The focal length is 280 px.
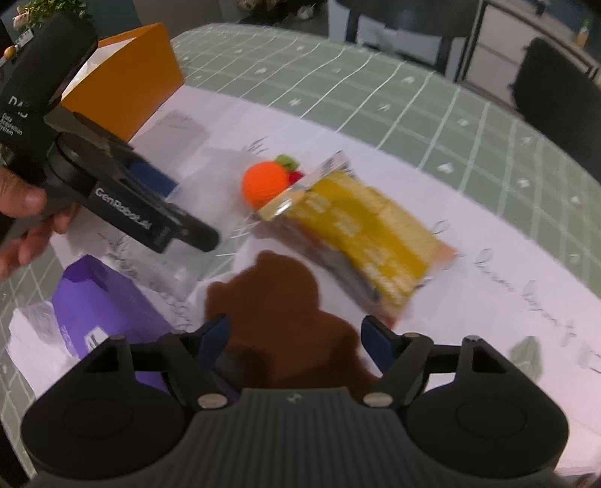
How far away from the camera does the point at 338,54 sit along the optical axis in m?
0.36

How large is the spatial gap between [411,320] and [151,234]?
0.18m

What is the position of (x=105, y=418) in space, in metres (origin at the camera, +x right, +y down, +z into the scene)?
(-0.040, 0.034, 0.041)

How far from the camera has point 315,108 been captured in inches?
11.74

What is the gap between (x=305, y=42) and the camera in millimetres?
385

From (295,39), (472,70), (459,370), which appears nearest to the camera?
(459,370)

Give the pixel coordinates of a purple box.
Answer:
[101, 297]

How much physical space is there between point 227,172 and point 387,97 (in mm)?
220

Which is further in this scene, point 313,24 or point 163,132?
point 313,24

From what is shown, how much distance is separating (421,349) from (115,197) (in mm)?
149

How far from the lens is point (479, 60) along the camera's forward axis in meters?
1.10

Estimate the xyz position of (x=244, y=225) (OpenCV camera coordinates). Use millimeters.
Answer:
(-43, -25, 237)

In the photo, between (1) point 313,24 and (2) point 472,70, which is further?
(1) point 313,24

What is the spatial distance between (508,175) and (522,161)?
0.154ft

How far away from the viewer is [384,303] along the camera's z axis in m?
0.18

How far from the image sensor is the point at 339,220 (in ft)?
0.62

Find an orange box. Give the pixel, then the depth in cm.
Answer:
(139, 79), 27.6 cm

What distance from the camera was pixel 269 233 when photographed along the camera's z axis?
0.23 m

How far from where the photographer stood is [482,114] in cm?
28.4
